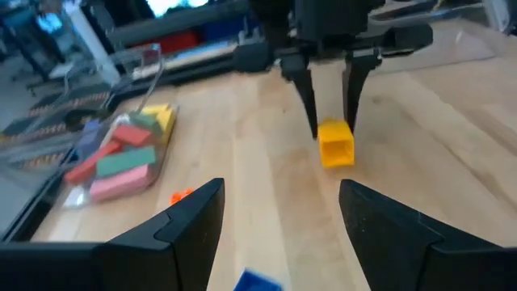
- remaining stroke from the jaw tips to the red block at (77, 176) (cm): 20
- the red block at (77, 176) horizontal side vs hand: left
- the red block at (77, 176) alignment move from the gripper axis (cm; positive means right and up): (-25, -9)
